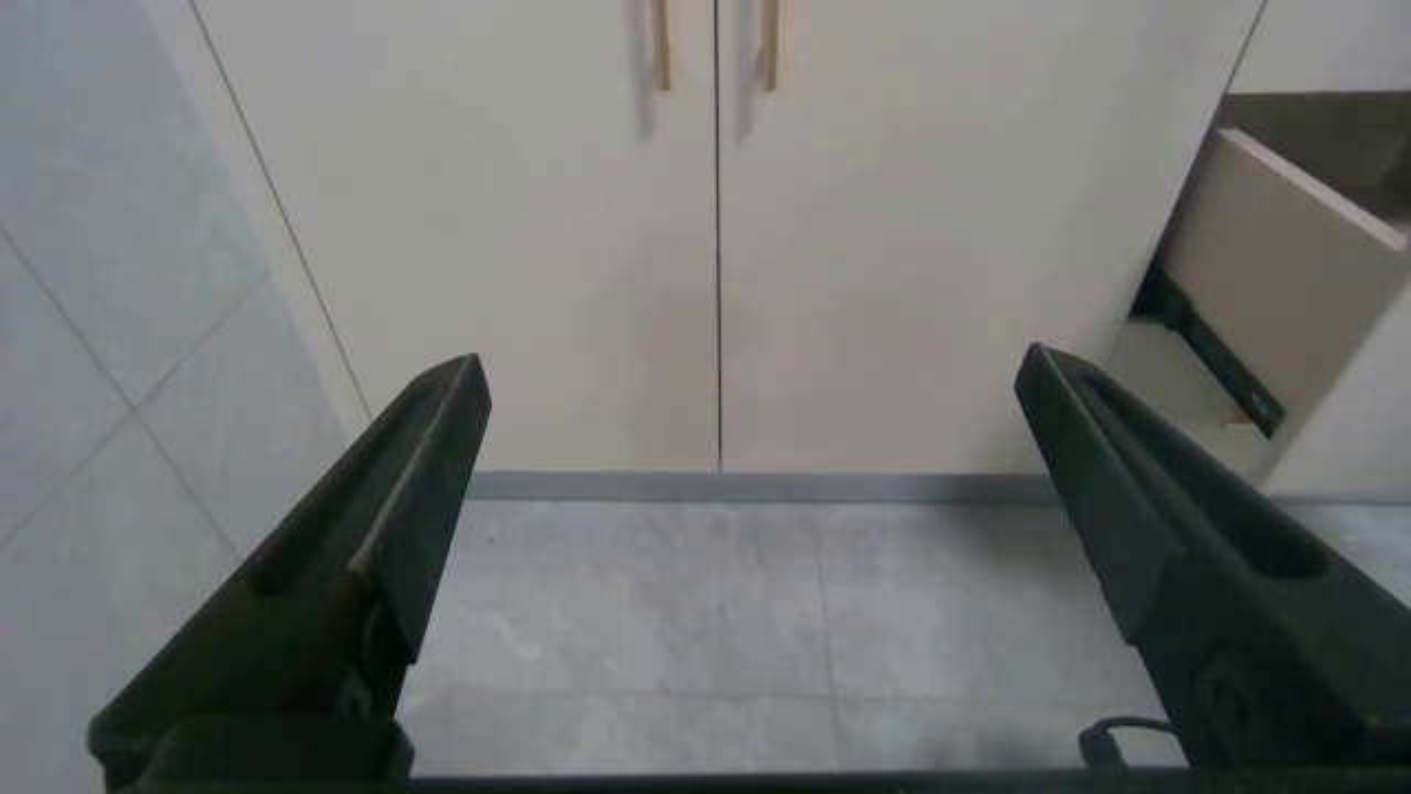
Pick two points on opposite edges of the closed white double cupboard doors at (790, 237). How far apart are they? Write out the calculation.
Real span ~ 81.2 cm
Endpoints: (296, 237), (1156, 237)
Span in the image = 1156 - 296 = 860 px
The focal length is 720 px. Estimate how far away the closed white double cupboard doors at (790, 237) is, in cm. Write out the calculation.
Distance = focal length * real span / span in the image = 720 * 81.2 / 860 = 68.0 cm
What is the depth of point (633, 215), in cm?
65.6
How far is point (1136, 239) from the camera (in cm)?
66.6
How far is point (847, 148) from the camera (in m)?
0.612
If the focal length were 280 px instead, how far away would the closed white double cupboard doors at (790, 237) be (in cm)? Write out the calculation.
Distance = focal length * real span / span in the image = 280 * 81.2 / 860 = 26.4 cm
